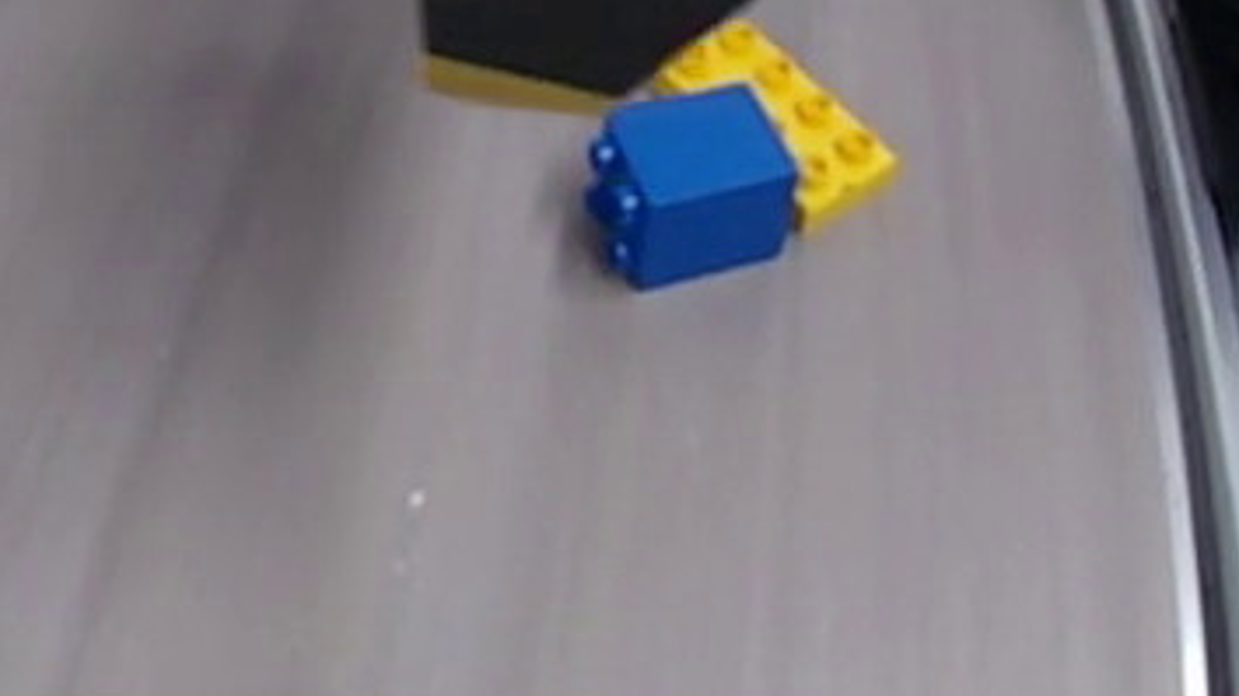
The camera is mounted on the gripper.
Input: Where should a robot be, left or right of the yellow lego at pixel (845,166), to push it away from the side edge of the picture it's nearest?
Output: right
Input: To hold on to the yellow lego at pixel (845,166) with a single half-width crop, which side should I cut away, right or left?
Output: left
